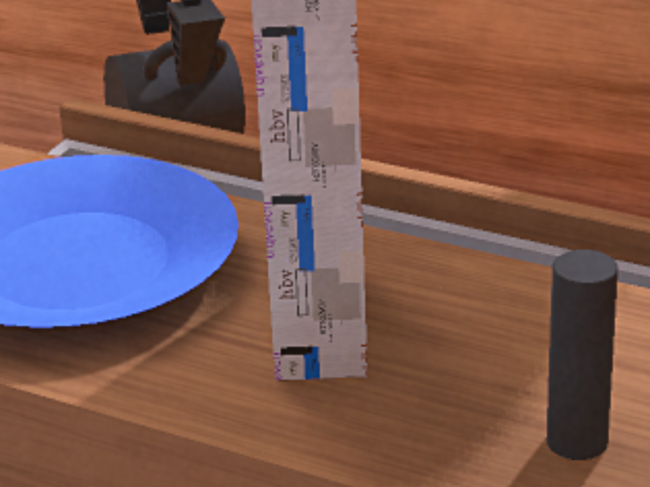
(1) How far is the plate at (x=71, y=240) from me, looking through this camera? In mm, please.
Solution: 874 mm
(2) What's the as-the-crow-flies distance from the cylinder at (x=580, y=353) to the plate at (x=71, y=240)? In mm, please.
Solution: 284 mm
(3) What is the depth value of the box at (x=310, y=141)? In mm, please.
Solution: 717 mm
(4) camera to the cylinder at (x=580, y=353) distance pls
In mm, please.
Solution: 697 mm
(5) Find the depth of the spot at (x=469, y=327). In mm, please.
Solution: 806 mm
(6) What's the camera's distance to the spot at (x=444, y=345)? In mm, please.
Solution: 794 mm
(7) Could you estimate how far the spot at (x=624, y=190) is from the camera? In mm, please.
Solution: 1377 mm
